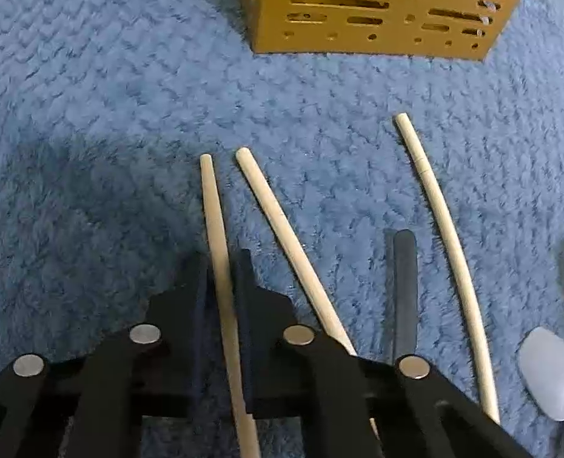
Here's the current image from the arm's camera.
the pale chopstick seen at (x=214, y=209) z-depth = 13.1cm
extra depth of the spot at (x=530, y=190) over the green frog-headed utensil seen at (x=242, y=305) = No green frog-headed utensil in this image
the spot at (x=83, y=306) distance from viewpoint = 11.4cm
